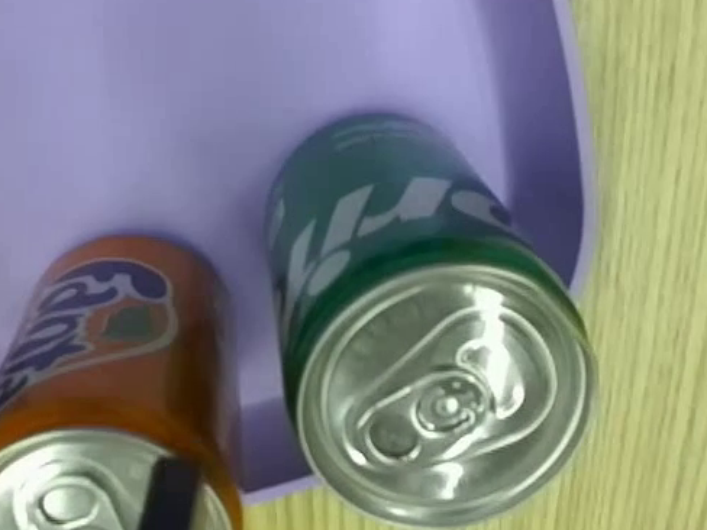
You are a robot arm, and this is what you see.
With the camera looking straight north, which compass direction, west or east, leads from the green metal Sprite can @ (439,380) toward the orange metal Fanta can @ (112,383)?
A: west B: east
A
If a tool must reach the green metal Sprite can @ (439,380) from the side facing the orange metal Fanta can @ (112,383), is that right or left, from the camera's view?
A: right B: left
B
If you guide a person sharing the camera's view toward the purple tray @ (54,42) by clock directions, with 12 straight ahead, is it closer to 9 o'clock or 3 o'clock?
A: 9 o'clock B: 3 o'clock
A
